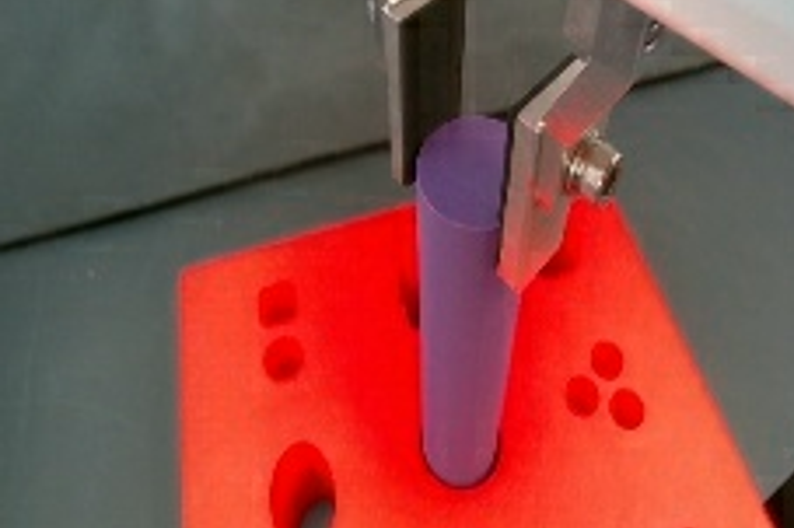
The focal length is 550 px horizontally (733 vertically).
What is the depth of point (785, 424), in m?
0.294
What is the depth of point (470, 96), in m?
0.392
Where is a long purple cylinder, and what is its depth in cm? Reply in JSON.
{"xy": [466, 316], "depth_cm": 15.9}
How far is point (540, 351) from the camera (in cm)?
25.7
